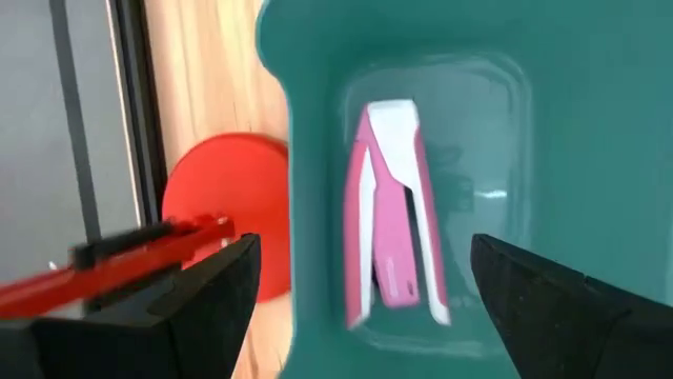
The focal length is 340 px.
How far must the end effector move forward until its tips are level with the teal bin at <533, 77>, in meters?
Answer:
Approximately 0.151 meters
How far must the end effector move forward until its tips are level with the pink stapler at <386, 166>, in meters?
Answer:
Approximately 0.130 meters
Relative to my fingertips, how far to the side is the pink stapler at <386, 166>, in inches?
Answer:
Right 0.9 inches
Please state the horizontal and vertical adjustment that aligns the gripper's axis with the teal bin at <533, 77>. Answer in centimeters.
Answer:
Right 12.4 centimeters, then up 5.1 centimeters
